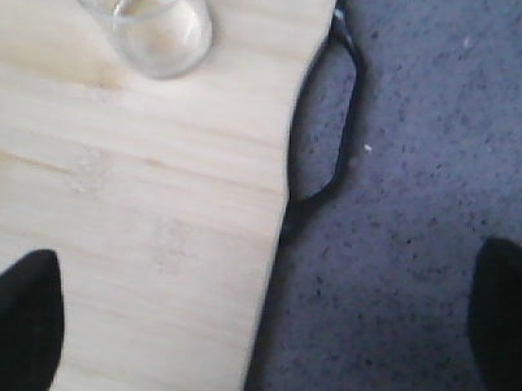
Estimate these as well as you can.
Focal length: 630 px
What's the horizontal offset of the black loop handle at pixel x=327, y=118 from the tool tip in this view? Tell me briefly.

Roughly 2.7 centimeters to the right.

How far is the black loop handle at pixel x=327, y=118 beyond where the jaws currently end, along the gripper axis? Tell me briefly.

The black loop handle at pixel x=327, y=118 is 17.6 centimeters ahead.

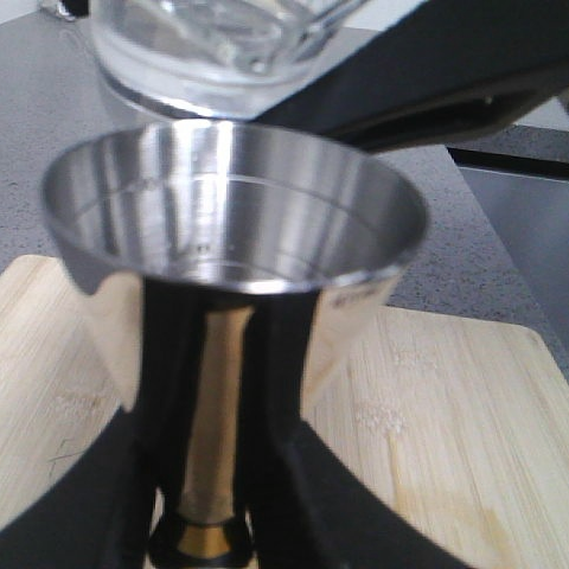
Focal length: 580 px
What's the horizontal offset of the jigger at pixel x=230, y=255 from the tool tip in this view? Tell me briefly.

Roughly 0.4 centimeters to the right.

